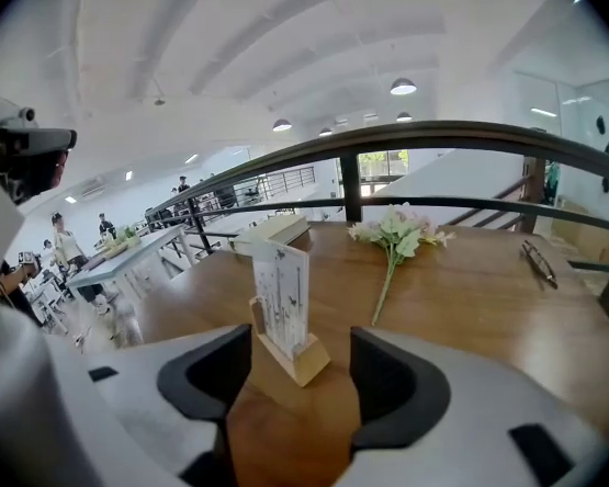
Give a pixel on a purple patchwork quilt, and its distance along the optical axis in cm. I don't see a purple patchwork quilt.
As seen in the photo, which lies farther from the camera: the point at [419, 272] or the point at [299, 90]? the point at [299, 90]
